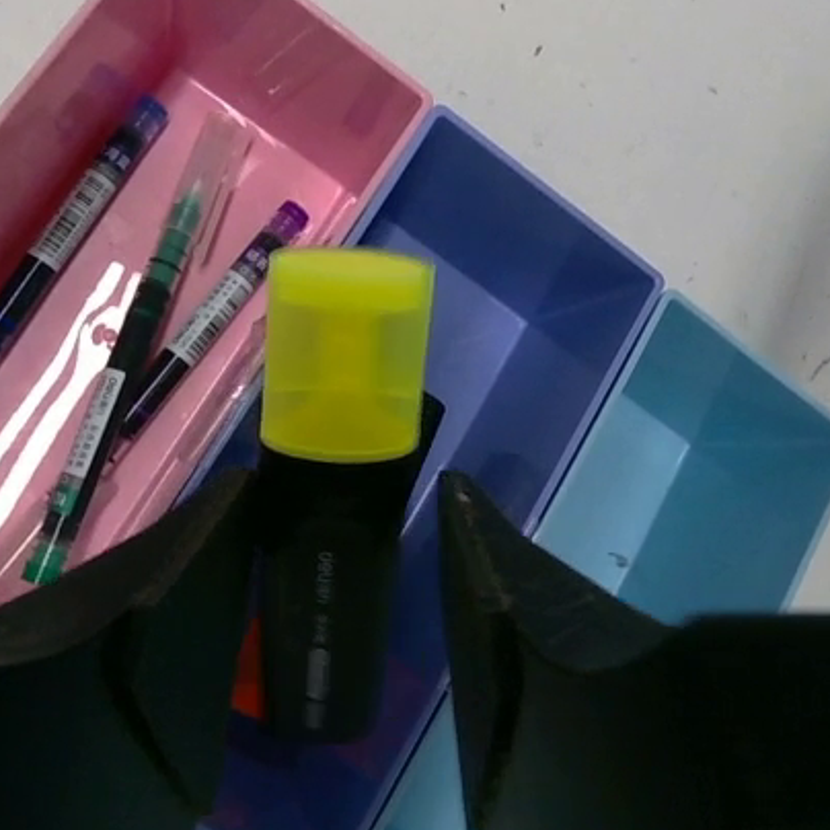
The breadth of the yellow highlighter located at [350, 418] is about 2.6 cm.
In camera coordinates, the yellow highlighter located at [350, 418] has a depth of 12.8 cm.
From where the picture was taken, the pink tray located at [190, 23] is about 21.7 cm away.
